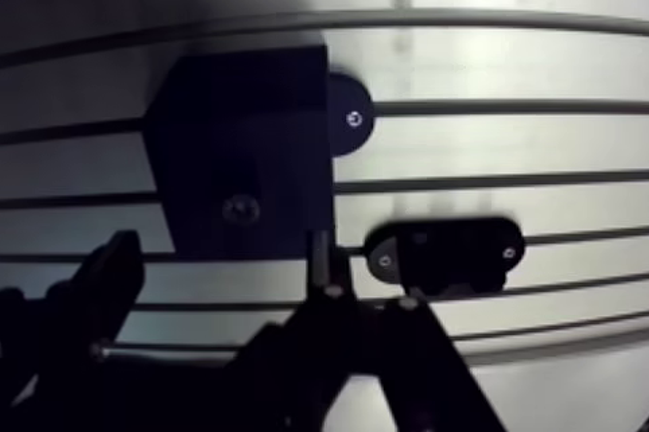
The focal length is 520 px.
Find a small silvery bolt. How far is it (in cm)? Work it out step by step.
Location: (241, 205)
Edge pixels: (222, 210), (259, 210)
Size in pixels = 259 − 222 = 37 px
Real size ≈ 1.5 cm
Depth = focal length × real size / size in pixels = 520 × 1.5 / 37 = 21.1 cm
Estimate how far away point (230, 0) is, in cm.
23.1
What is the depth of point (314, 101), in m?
0.195
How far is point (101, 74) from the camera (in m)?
0.253
